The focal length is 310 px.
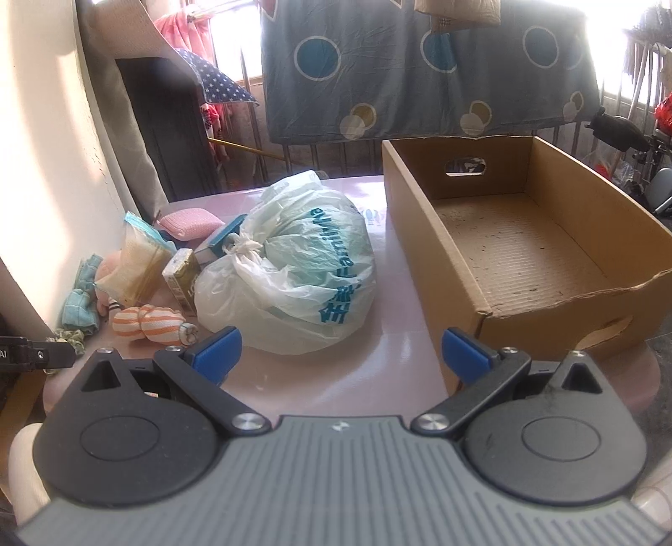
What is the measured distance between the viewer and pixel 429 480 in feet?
0.132

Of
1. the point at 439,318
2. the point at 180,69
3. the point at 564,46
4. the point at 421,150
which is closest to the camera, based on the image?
the point at 439,318

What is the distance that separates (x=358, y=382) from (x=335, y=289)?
0.296 feet

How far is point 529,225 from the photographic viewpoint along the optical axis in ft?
1.463

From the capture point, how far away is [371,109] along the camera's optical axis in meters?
1.387

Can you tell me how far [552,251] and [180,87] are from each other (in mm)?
995

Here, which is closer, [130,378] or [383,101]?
[130,378]

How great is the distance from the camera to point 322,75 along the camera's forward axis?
51.03 inches

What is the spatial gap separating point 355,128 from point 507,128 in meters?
0.781

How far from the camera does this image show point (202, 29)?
1.193 metres

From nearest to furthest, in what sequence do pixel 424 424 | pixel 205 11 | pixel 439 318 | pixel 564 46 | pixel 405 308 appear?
pixel 424 424, pixel 439 318, pixel 405 308, pixel 564 46, pixel 205 11

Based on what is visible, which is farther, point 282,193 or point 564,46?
point 564,46

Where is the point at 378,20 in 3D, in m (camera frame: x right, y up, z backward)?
(0.163, 1.064, -1.111)

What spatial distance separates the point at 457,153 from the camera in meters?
0.486

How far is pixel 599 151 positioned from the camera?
1.272 m

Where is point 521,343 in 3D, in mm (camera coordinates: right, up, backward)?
(119, -57, -177)

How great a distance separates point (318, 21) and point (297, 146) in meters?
0.685

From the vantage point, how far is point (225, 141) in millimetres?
1445

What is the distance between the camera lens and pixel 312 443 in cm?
5.0

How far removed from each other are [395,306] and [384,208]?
230 mm

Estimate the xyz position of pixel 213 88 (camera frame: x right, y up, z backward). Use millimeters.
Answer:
(-399, 524, -818)

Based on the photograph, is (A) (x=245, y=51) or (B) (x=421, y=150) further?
(A) (x=245, y=51)

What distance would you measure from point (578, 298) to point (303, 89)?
1.477 meters
